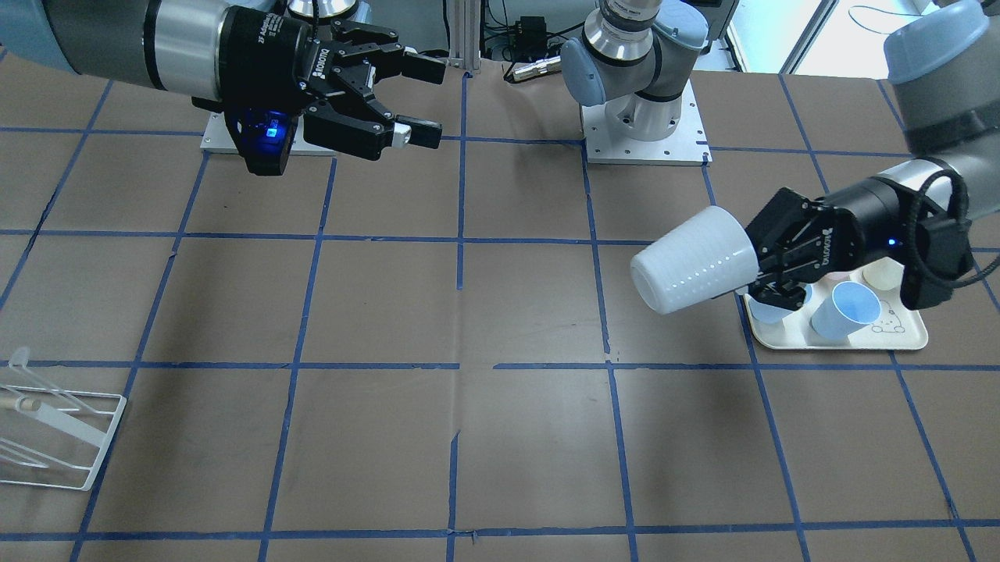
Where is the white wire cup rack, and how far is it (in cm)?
(50, 436), 76.9 cm
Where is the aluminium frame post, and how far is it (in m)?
(465, 52), 1.160 m
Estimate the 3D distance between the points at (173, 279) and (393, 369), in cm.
40.8
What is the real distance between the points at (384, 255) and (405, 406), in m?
0.274
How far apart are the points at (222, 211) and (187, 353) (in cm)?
27.7
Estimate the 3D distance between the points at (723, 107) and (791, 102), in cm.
15.6
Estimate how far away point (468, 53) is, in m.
1.163
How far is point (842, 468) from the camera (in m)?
0.799
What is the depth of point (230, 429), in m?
0.788
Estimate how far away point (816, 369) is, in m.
0.873
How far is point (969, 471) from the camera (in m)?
0.805
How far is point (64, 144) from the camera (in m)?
1.035
